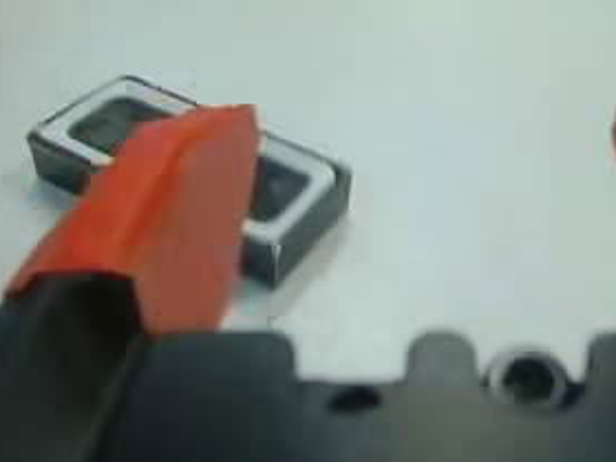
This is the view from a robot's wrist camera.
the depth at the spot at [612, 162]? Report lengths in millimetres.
283 millimetres

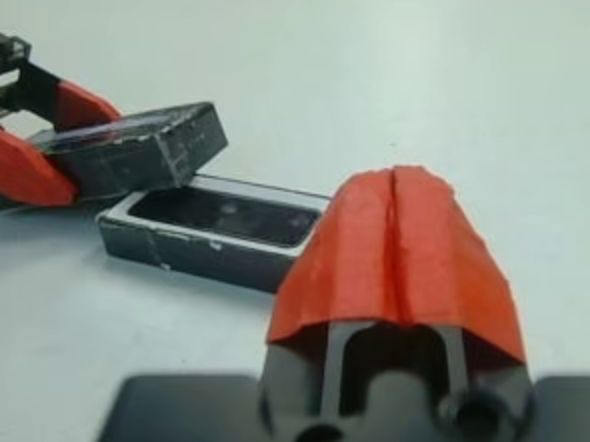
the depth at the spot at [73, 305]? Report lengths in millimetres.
268 millimetres

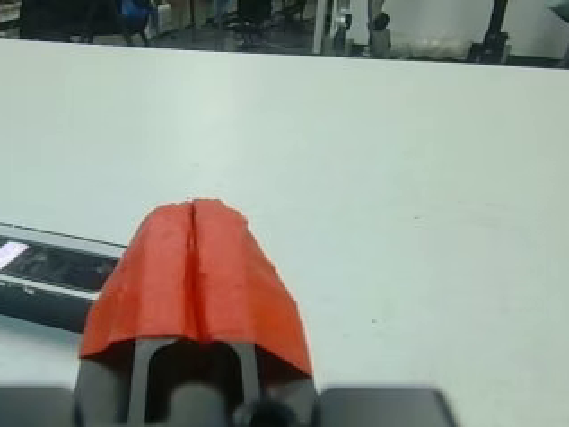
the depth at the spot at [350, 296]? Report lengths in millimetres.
280 millimetres

